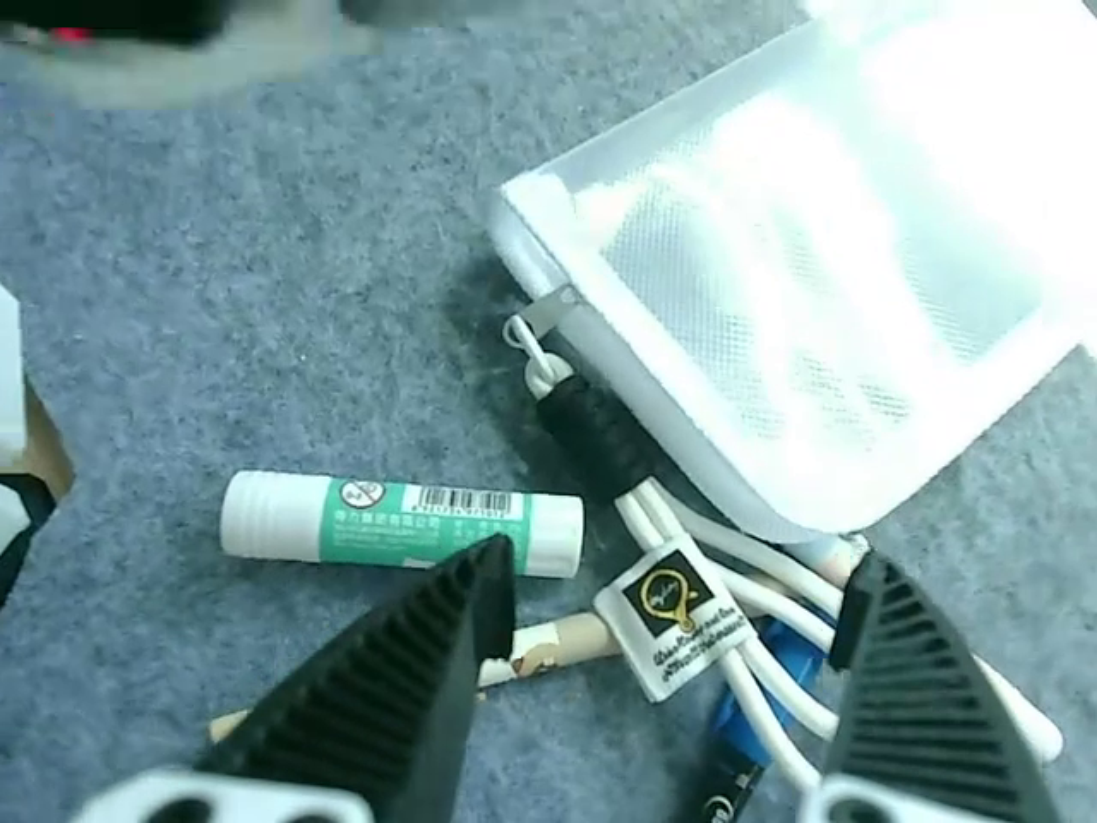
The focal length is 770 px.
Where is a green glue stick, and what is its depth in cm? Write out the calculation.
Location: (405, 518)
Endpoints: (222, 511), (581, 539)
Size in the image = sqrt((581 - 222)^2 + (539 - 511)^2) = 360 px
Real size ≈ 8.0 cm
Depth = focal length * real size / size in the image = 770 * 8.0 / 360 = 17.1 cm
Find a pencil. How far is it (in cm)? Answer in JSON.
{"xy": [549, 648], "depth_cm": 17.6}
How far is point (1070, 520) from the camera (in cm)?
21.7
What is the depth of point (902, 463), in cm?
20.0
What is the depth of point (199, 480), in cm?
18.8
